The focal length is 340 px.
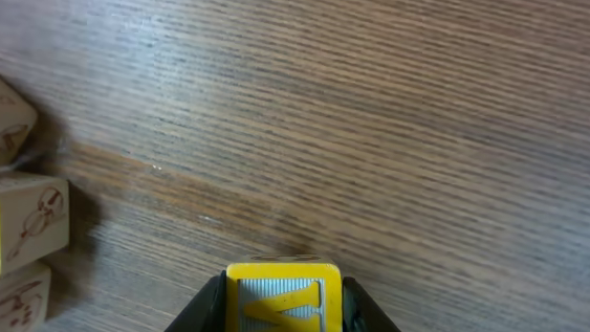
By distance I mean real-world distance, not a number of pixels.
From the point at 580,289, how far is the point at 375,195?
0.246ft

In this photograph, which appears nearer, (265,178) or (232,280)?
(232,280)

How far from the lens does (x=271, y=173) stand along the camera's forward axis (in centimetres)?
12.5

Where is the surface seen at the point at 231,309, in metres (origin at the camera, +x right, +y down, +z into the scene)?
(-0.016, 0.036, 0.084)

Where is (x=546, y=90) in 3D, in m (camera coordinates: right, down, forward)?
(0.080, -0.024, 0.110)

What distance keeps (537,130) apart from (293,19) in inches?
3.48

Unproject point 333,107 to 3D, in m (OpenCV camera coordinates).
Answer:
(0.013, -0.020, 0.119)

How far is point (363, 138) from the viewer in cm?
11.9

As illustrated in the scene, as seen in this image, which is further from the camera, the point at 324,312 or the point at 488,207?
the point at 488,207

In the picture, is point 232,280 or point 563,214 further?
point 563,214

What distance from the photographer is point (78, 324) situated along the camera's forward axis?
144 mm

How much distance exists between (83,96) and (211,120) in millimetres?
53

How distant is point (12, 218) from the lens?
0.365 ft

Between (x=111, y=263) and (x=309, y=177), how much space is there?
91mm

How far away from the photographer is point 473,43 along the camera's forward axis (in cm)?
11.1

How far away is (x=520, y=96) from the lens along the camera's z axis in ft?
0.366

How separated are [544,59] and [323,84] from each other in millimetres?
70

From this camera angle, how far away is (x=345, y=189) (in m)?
0.122

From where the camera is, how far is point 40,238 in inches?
4.85

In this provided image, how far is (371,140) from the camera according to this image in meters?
0.119

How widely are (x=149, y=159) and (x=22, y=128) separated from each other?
0.173ft
